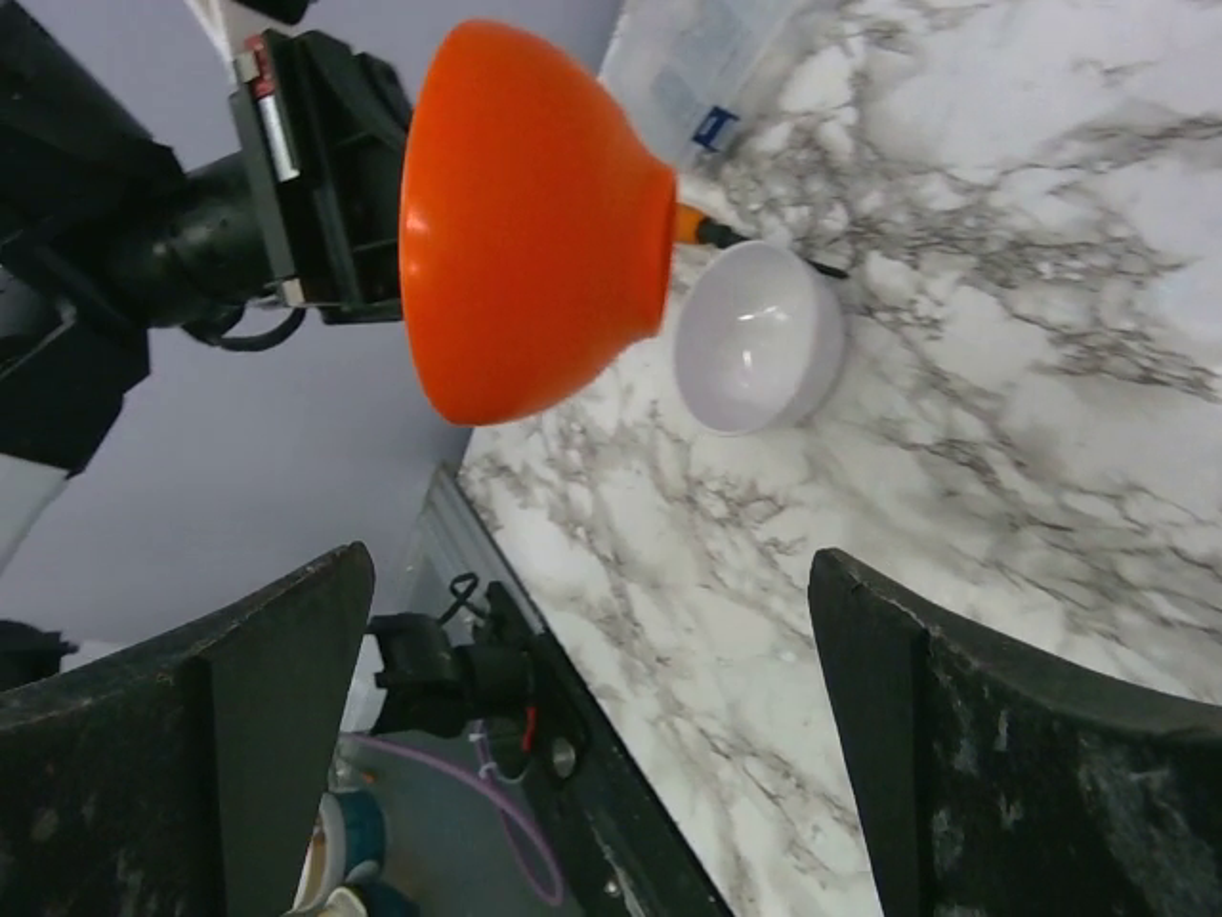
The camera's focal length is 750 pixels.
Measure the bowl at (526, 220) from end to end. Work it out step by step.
True span ≈ 9.5 cm
Edges: (530, 413), (543, 41)
Span in pixels = √((543 - 530)² + (413 - 41)²) = 372 px
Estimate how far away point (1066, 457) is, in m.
0.327
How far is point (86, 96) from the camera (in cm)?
26.4
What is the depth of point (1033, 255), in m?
0.346
